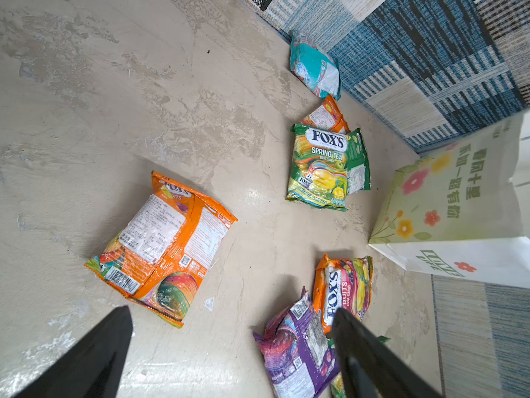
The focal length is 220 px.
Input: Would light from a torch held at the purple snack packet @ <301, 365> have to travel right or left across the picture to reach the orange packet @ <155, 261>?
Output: left
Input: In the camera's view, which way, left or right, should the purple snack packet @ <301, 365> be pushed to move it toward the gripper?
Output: left
